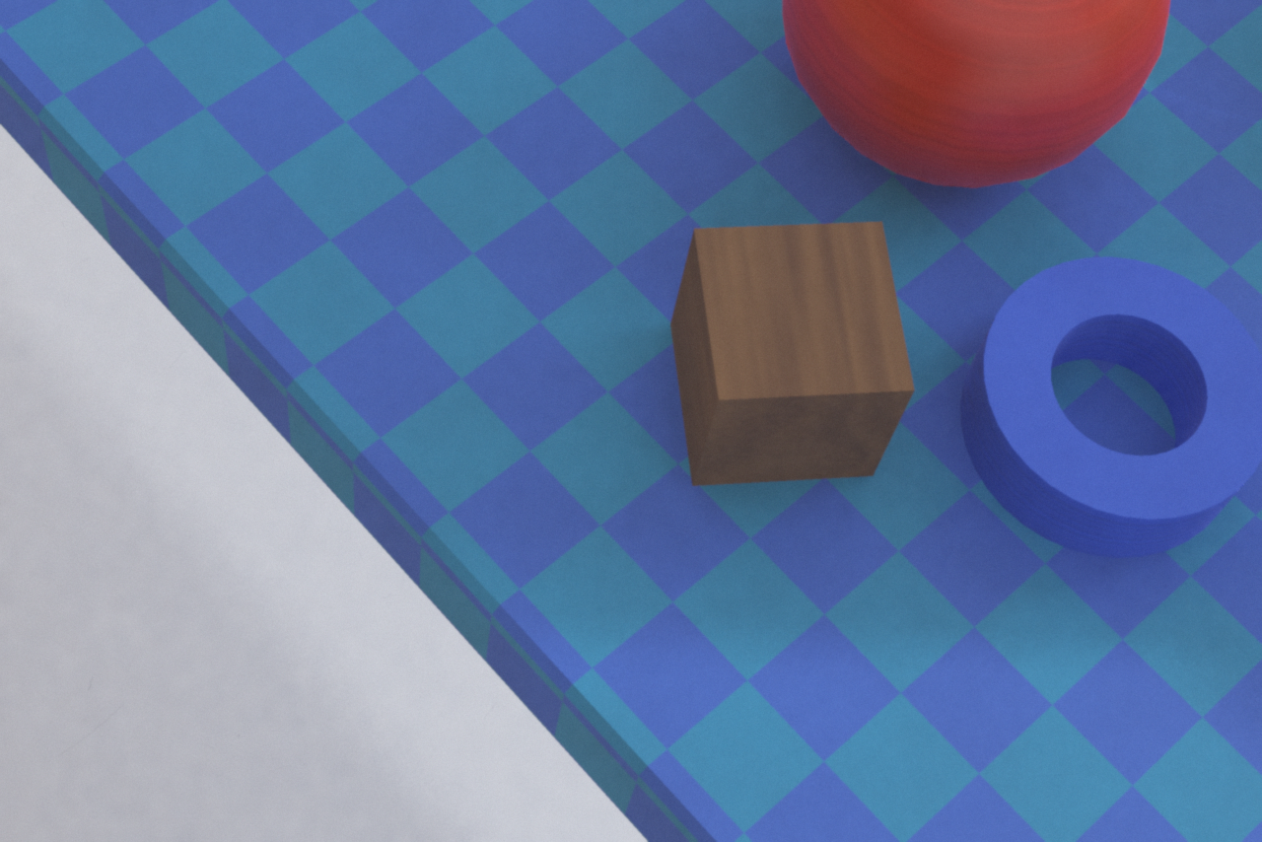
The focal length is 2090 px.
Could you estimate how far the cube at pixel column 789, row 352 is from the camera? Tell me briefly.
Looks like 39.0 cm.
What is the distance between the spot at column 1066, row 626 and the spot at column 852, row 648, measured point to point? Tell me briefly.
roughly 4.4 cm
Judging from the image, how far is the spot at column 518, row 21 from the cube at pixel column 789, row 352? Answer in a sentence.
It comes to 12.0 cm.
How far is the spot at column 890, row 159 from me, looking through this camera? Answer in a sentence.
It's 42.8 cm away.
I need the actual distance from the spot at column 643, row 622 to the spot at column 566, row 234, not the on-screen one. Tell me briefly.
Looks like 8.9 cm.
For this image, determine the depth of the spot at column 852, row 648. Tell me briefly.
40.5 cm.
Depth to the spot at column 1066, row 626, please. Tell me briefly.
Somewhere near 41.2 cm.
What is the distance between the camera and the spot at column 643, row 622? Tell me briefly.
Somewhere near 40.3 cm.
